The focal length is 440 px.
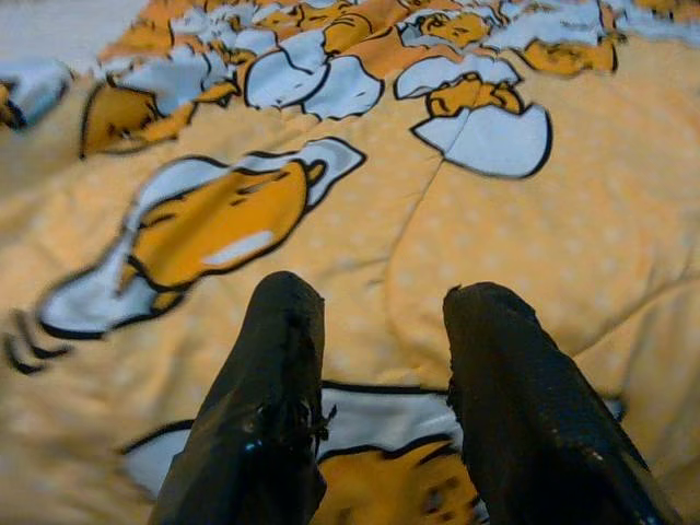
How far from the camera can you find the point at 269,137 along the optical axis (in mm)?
421

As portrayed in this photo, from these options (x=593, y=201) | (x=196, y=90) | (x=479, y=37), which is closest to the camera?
(x=593, y=201)

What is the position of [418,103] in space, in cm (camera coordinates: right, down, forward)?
(7.1, -16.2, 45.7)

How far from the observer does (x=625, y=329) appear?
0.28 metres

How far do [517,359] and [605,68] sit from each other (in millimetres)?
538

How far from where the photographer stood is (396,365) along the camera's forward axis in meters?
0.28

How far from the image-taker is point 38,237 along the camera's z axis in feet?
1.06

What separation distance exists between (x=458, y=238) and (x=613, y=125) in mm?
207

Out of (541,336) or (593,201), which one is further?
(593,201)

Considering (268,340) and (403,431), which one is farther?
(403,431)

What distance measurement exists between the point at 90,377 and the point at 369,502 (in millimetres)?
196

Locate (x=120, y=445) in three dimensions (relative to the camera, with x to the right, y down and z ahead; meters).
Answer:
(-0.139, 0.112, 0.270)

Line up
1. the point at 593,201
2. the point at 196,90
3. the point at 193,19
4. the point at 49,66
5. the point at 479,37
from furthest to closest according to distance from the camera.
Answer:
the point at 193,19
the point at 479,37
the point at 196,90
the point at 49,66
the point at 593,201

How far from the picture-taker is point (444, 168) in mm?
374

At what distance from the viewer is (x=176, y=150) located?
1.344 ft

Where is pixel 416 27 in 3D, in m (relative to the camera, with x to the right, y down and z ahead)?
(0.098, -0.344, 0.655)

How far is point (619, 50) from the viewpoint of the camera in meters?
0.52

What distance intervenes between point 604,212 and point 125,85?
0.44 m

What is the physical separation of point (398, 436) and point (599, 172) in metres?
0.26

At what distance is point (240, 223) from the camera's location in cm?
33.3

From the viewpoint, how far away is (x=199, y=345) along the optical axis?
278 mm

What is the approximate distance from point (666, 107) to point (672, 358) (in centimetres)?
25.3

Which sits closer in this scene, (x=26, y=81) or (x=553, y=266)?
(x=553, y=266)
